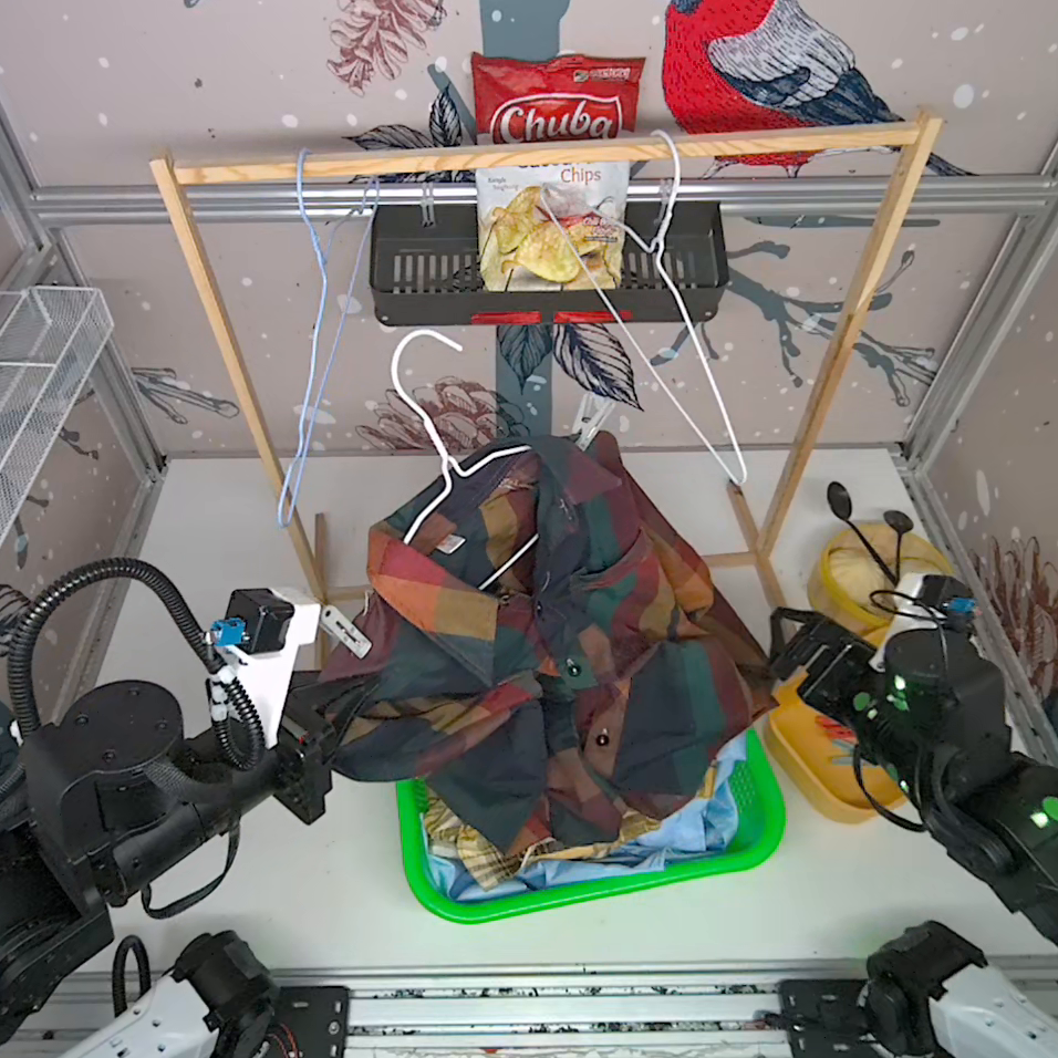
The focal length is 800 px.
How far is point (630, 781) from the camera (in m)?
0.749
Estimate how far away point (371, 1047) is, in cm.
74.6
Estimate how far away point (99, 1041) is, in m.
0.584
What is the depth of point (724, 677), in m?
0.785
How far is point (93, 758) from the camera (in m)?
0.387
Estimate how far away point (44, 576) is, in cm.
100.8
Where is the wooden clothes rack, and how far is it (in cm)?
(296, 520), 94.3 cm
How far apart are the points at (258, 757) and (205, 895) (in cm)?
11.0
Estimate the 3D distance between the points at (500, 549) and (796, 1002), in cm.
52.2
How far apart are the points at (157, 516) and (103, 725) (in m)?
0.837
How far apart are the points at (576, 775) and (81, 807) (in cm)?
44.7
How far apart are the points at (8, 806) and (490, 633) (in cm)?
31.1
